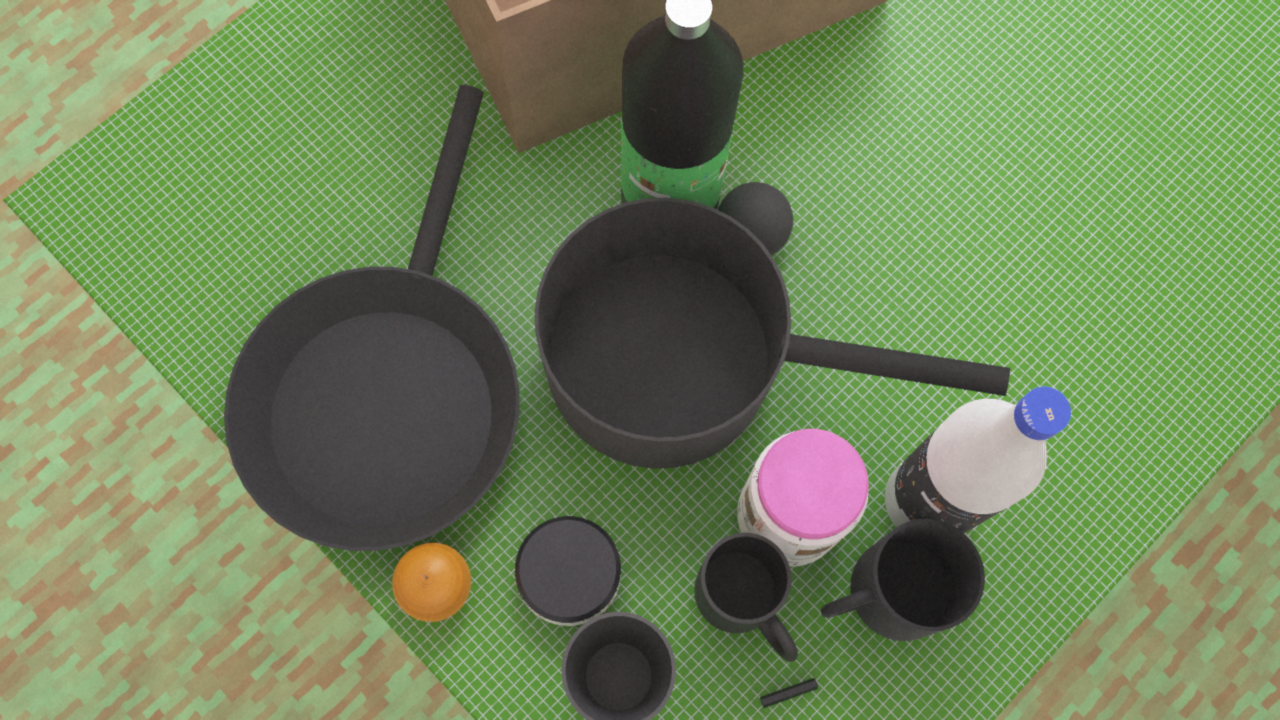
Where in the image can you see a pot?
[686, 334]

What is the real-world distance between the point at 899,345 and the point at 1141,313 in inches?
8.57

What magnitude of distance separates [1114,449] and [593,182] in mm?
509

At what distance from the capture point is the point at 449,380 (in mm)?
1081

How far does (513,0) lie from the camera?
3.902 feet

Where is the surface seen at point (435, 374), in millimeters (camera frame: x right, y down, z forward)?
(-175, 12, 1082)

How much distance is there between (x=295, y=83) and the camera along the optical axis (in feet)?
3.818

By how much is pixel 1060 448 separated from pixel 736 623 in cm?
33.6

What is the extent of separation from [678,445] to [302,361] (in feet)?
1.125

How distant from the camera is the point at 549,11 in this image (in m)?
0.956

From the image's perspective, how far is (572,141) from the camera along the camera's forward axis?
1.152 metres

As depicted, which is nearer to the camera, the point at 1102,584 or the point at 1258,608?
the point at 1102,584

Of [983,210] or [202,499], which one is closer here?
[983,210]

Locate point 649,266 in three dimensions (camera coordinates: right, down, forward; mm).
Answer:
(8, -82, 1114)

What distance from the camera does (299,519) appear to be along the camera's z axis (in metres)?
1.018

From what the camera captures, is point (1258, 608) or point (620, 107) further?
point (1258, 608)

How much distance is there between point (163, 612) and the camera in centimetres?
186.5

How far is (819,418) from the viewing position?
3.546 ft
